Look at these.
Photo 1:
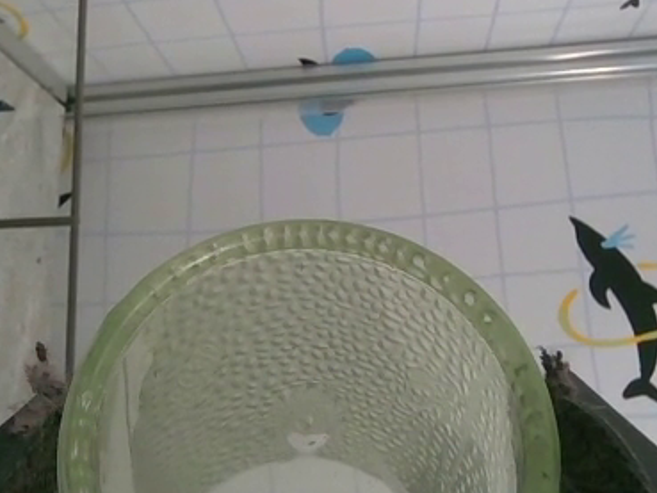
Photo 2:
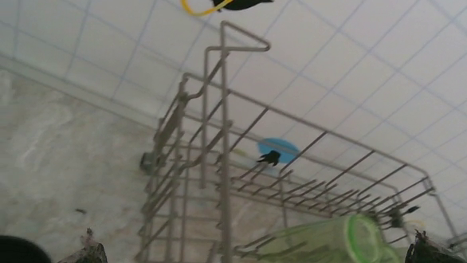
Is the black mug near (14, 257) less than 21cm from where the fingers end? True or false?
False.
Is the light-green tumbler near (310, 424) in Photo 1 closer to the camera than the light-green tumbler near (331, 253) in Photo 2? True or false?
True.
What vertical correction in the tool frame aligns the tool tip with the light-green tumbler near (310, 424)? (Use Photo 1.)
Down 2.4cm.
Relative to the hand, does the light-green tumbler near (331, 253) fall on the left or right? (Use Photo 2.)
Right.
